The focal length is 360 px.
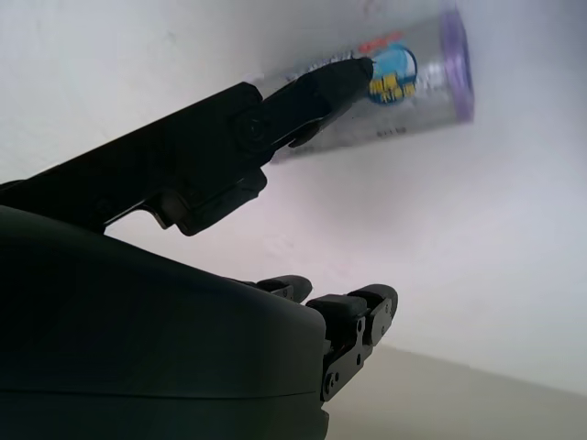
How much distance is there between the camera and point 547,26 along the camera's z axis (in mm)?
162

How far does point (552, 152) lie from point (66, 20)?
12.34 inches

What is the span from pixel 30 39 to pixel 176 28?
0.123 meters

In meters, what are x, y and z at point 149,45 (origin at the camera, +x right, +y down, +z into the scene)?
(-0.094, -0.109, 0.222)

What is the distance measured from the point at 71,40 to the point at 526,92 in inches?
11.10

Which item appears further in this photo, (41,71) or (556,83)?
(41,71)

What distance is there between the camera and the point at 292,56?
0.201 meters

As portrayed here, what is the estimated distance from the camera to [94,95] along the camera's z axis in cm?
26.7

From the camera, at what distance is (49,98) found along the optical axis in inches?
11.18

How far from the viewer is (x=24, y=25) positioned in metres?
0.243

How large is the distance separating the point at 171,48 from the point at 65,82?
0.350 ft

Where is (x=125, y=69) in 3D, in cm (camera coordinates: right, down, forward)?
(-11.9, -10.3, 24.1)

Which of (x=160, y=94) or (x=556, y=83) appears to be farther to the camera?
(x=160, y=94)

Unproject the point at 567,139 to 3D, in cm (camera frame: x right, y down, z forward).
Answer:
(15.4, -4.7, 20.6)

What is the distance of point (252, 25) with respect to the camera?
19.4 cm

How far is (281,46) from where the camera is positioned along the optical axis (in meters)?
0.199

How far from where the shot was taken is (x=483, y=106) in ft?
0.662

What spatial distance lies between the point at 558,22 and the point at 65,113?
333 millimetres

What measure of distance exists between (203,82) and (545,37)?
0.617 feet

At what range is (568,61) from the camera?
0.565ft

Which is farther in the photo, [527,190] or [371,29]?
[527,190]
